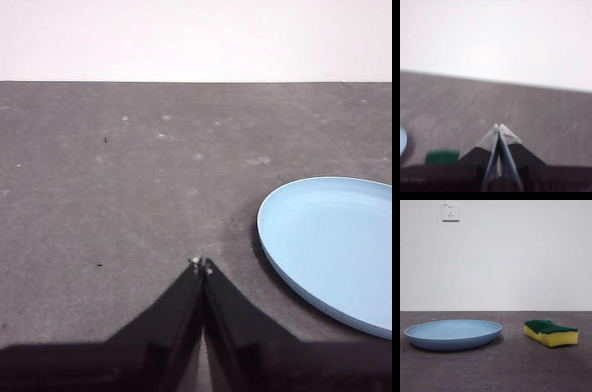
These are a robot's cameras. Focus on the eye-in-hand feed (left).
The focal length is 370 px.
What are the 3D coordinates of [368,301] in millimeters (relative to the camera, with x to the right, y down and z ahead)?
(129, 80, 278)

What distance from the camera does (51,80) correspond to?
0.71m

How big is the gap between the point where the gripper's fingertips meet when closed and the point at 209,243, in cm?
19.8

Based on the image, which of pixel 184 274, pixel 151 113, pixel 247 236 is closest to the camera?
pixel 184 274

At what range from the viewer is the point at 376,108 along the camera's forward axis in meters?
0.69

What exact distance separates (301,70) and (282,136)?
325 mm

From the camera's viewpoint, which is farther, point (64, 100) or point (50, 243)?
point (64, 100)

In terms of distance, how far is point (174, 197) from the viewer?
390 mm

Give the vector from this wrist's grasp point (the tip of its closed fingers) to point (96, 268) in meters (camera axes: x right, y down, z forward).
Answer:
(-0.081, 0.030, 0.163)

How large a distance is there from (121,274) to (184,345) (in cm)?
21.0

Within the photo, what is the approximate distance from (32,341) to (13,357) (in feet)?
0.68

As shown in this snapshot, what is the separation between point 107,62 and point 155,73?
9.4cm

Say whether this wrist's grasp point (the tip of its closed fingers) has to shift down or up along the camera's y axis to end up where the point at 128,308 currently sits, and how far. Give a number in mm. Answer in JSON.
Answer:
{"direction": "down", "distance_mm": 52}

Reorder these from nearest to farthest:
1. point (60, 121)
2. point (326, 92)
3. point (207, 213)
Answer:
point (207, 213) → point (60, 121) → point (326, 92)

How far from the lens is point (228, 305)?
95 millimetres

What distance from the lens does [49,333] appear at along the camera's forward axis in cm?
24.3

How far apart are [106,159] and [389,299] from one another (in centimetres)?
33.2

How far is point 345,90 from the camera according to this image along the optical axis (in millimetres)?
771

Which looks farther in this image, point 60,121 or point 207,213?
point 60,121

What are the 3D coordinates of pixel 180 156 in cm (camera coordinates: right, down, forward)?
(-1.9, -5.1, 47.5)

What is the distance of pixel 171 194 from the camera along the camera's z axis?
1.300ft

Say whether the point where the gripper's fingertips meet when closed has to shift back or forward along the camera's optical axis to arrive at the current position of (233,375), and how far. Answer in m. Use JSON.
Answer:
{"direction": "back", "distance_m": 0.057}

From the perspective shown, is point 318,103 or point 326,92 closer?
point 318,103

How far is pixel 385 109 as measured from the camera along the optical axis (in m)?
0.68

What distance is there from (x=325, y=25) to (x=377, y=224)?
0.55 metres

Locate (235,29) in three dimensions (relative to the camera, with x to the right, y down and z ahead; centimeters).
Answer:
(7.8, -32.6, 72.9)

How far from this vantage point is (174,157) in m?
0.47
